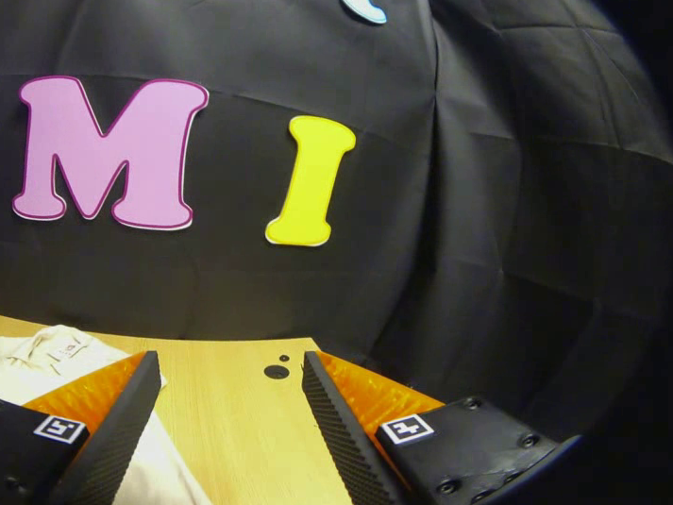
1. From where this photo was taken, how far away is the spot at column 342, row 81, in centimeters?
Around 62.0 cm.
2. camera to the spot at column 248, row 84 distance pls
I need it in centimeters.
I'd estimate 50.6 cm.
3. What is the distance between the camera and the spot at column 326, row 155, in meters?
I'd estimate 0.659 m.
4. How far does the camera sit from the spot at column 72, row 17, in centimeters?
I'd say 23.3 cm.
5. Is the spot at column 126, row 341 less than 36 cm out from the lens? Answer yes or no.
No
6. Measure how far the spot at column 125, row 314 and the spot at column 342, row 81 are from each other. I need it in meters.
About 0.810 m.
